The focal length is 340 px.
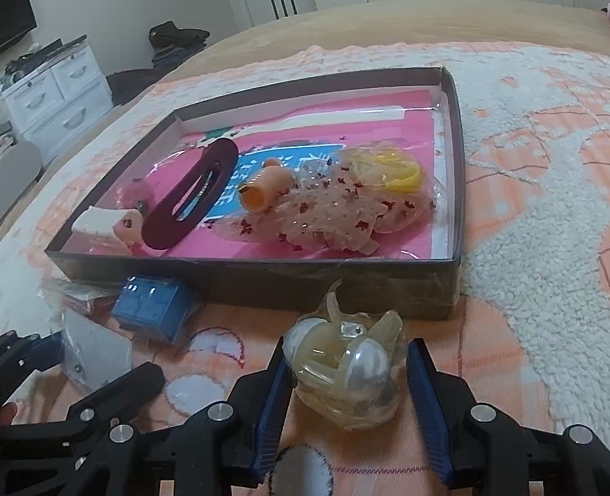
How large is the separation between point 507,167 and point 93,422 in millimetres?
260

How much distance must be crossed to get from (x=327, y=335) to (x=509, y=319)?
0.080 meters

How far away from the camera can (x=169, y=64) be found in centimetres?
190.3

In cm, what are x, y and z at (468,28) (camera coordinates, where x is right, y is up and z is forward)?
(31.6, 46.2, 53.3)

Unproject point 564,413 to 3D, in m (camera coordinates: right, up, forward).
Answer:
(0.089, -0.058, 0.082)

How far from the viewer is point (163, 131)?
0.349 metres

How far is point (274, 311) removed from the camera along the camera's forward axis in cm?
16.4

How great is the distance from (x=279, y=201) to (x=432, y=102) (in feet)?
0.605

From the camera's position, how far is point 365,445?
0.344 feet

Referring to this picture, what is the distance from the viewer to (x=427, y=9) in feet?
2.671

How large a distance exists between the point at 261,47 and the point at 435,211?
771 mm

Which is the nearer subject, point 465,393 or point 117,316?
point 465,393

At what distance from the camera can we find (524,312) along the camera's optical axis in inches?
4.64

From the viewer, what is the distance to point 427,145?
0.229 m

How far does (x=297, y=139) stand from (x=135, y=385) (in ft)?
0.741

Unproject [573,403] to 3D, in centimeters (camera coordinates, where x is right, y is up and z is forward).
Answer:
(9.4, -5.6, 8.3)

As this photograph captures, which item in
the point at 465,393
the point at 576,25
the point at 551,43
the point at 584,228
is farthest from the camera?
the point at 576,25

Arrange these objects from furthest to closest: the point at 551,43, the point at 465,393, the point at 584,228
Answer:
the point at 551,43, the point at 584,228, the point at 465,393

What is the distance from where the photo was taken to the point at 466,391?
0.078 metres

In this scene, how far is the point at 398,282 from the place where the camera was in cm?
12.2

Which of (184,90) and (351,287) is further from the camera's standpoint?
(184,90)

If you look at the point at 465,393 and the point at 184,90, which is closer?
the point at 465,393
